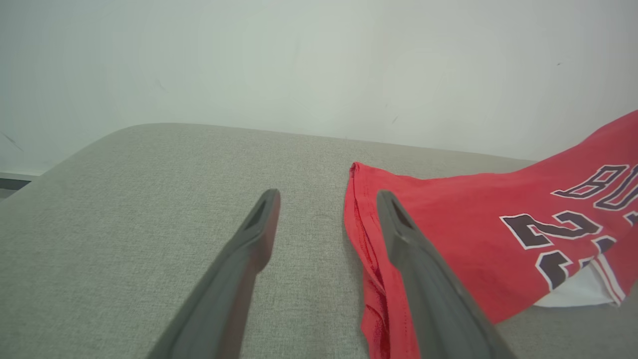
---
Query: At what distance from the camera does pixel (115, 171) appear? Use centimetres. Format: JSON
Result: {"answer_cm": 28.8}
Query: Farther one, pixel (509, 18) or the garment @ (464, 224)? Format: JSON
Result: {"answer": "pixel (509, 18)"}
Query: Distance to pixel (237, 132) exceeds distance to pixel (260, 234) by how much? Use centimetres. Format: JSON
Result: {"answer_cm": 33.7}
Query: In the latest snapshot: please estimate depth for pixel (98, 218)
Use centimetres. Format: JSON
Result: {"answer_cm": 22.3}
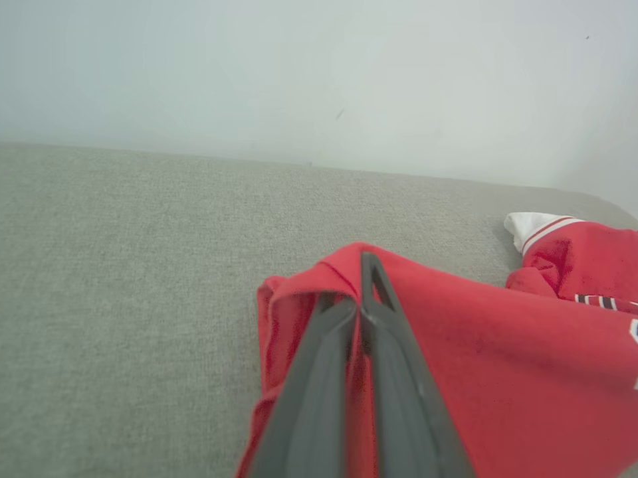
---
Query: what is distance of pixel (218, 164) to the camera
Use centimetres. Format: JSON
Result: {"answer_cm": 31.1}
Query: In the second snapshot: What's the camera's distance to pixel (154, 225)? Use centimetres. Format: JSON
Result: {"answer_cm": 21.8}
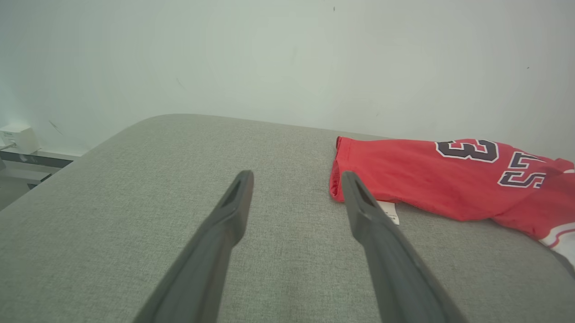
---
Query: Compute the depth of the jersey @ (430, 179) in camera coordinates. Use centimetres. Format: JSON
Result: {"answer_cm": 28.3}
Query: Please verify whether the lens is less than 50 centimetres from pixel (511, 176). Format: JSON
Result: {"answer": true}
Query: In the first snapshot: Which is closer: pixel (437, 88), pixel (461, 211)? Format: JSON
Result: {"answer": "pixel (461, 211)"}
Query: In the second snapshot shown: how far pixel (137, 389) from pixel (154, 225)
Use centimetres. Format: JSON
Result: {"answer_cm": 11.1}
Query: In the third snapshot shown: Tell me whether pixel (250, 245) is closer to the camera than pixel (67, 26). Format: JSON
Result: {"answer": true}
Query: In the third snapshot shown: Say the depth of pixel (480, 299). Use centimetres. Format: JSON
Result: {"answer_cm": 18.5}
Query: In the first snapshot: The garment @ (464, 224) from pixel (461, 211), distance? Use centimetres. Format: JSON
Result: {"answer_cm": 2.0}
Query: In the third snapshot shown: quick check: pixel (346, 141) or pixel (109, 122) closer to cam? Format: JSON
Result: {"answer": "pixel (346, 141)"}
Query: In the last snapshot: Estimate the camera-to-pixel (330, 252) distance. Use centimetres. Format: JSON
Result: {"answer_cm": 21.0}
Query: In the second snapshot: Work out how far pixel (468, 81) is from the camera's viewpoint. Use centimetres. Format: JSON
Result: {"answer_cm": 49.1}
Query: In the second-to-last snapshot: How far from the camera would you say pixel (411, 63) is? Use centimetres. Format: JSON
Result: {"answer_cm": 45.7}
